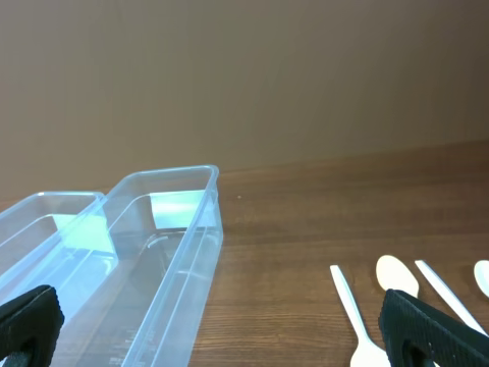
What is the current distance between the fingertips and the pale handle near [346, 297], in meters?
I'd put it at 0.267m.
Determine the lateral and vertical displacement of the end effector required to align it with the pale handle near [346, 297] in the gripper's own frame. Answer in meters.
Move 0.122m to the right and 0.162m down.
